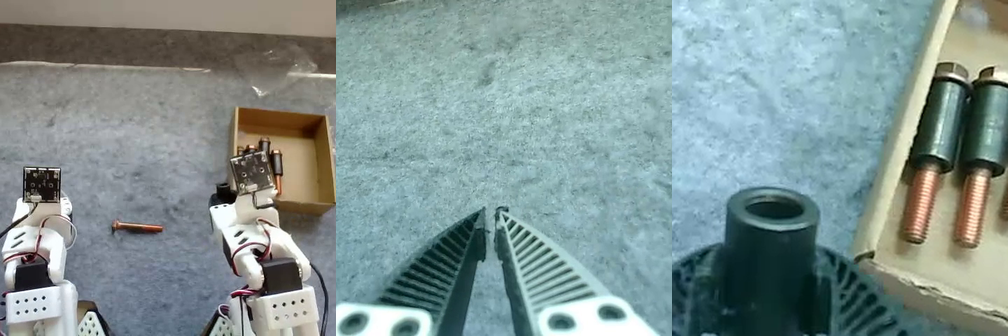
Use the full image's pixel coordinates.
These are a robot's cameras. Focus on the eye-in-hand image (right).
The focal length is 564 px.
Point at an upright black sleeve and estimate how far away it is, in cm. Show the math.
Pixel: (771, 243)
Edges: (720, 278), (811, 286)
Size in pixels = sqrt((811 - 720)^2 + (286 - 278)^2) = 91 px
Physical size: about 1.9 cm
Distance = focal length * physical size / size in pixels = 564 * 1.9 / 91 = 11.8 cm
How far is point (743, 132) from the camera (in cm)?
23.1
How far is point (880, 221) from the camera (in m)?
0.17
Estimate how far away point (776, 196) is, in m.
0.13
